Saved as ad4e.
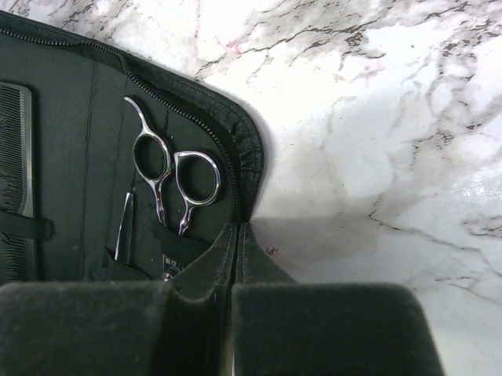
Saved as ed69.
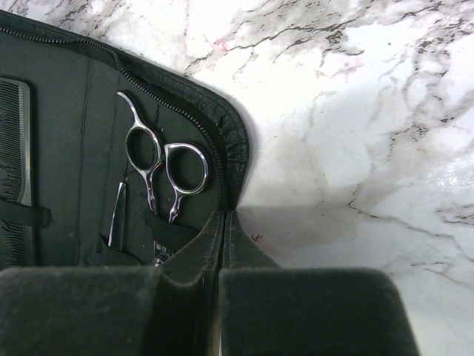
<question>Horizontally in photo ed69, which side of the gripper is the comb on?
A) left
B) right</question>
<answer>A) left</answer>
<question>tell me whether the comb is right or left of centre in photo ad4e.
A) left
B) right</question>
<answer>A) left</answer>
